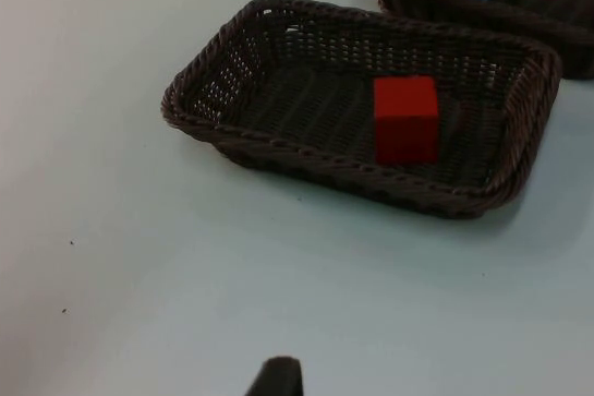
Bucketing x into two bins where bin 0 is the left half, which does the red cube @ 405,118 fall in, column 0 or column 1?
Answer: column 1
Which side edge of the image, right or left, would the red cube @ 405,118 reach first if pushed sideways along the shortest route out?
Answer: right
